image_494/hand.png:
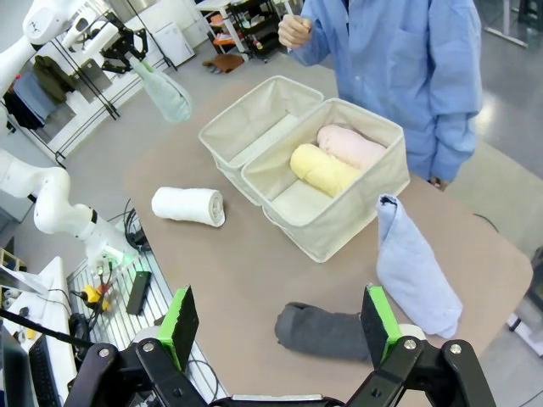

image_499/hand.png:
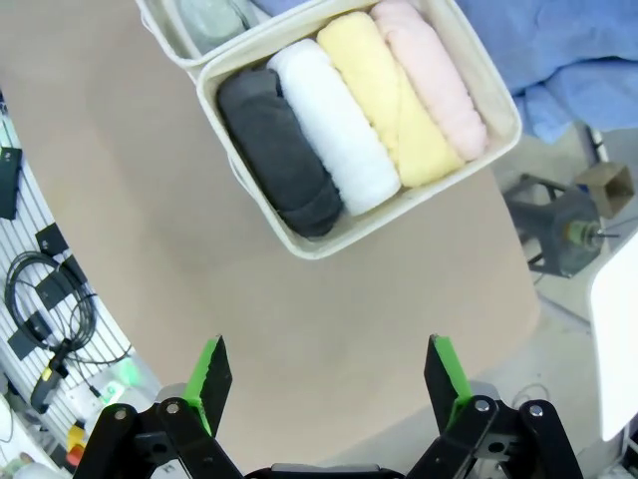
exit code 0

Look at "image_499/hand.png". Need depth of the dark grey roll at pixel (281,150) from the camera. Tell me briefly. 38 cm from the camera.
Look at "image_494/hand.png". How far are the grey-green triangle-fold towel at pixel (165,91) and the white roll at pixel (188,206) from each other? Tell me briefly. Close to 28 cm.
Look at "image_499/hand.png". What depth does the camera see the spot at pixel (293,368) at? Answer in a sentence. Its depth is about 52 cm.
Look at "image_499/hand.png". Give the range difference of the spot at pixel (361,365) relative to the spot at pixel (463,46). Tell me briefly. 20 cm.
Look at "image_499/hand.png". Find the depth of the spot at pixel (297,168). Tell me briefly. Depth: 39 cm.
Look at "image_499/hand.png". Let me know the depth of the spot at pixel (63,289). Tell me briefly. About 59 cm.
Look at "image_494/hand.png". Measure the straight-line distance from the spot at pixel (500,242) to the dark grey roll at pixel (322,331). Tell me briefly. Straight line: 39 cm.
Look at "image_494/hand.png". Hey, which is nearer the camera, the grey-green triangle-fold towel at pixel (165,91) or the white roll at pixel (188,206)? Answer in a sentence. That's the grey-green triangle-fold towel.
